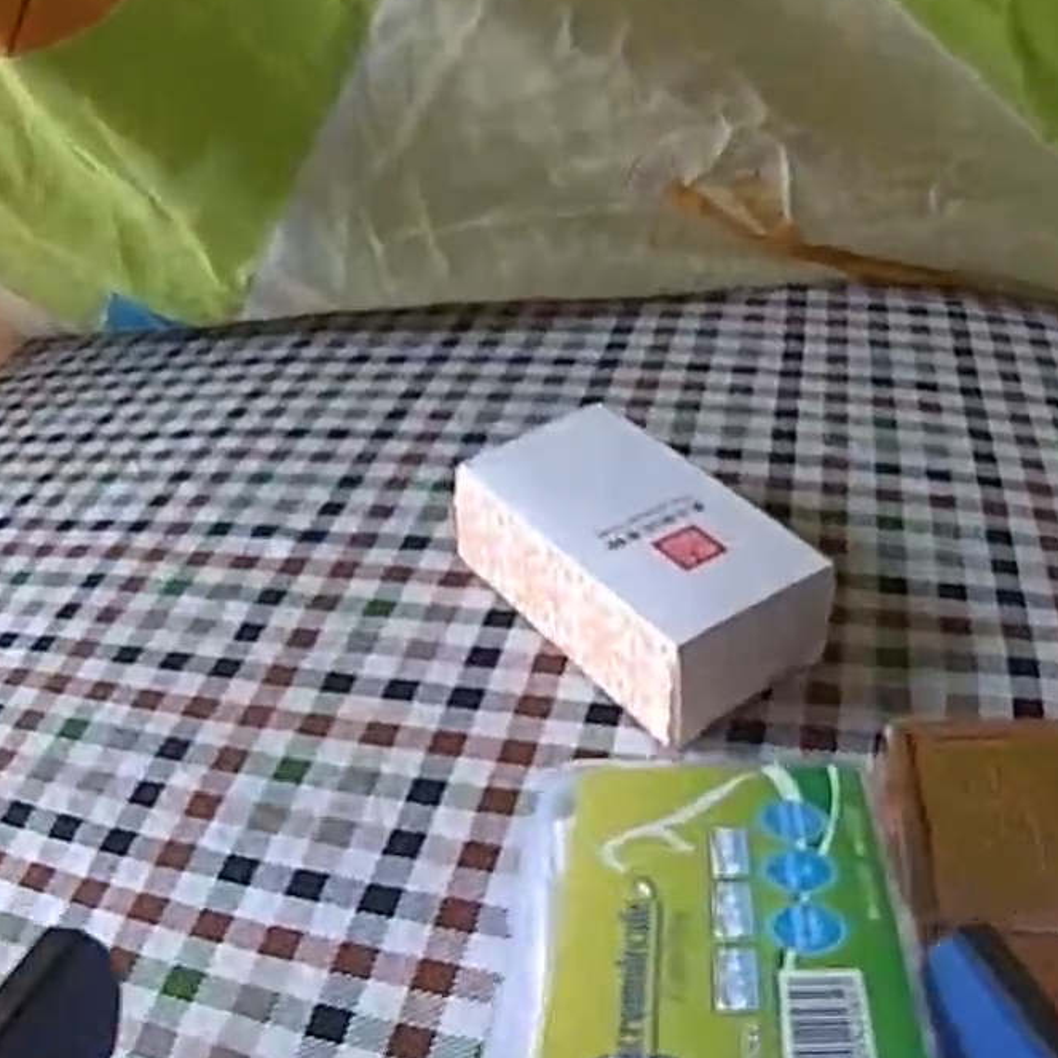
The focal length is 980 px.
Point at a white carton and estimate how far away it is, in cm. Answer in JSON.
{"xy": [642, 567], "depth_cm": 18.1}
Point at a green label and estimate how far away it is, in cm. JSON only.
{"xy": [706, 1006], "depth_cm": 10.5}
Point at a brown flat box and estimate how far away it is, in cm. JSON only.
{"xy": [1025, 846], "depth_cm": 13.6}
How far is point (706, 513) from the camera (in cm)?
19.1
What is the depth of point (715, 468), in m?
0.248
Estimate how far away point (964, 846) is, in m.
0.138
